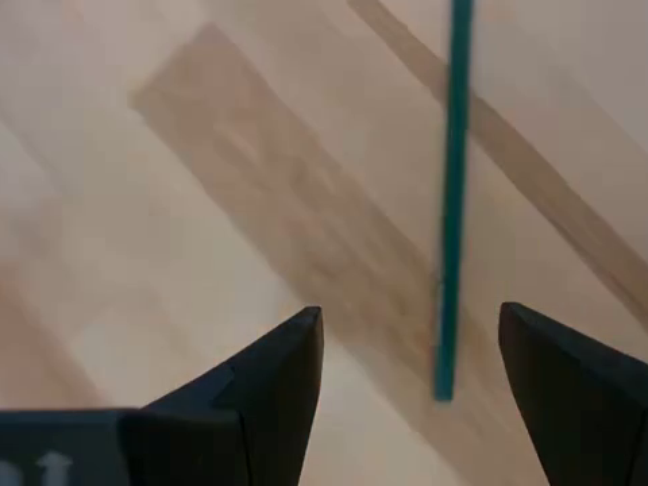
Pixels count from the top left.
### What distance is the dark green stick at (448, 203) from the camera at?
163 millimetres.

### Say whether the spot at pixel (381, 114) is located less than 250 millimetres from the camera that shot this.
Yes.

### In this picture, how far from the camera is the spot at pixel (53, 23)?
195 millimetres.

### How far back from the lens is the spot at pixel (608, 385)?
61 millimetres.

### What's the distance to the spot at pixel (610, 131) from the camera position?
153 millimetres.

### Can you tell if the spot at pixel (64, 30) is closer to the camera than the spot at pixel (543, 373)?
No.

### Is the spot at pixel (89, 355) out past 330 millimetres from the camera?
No.

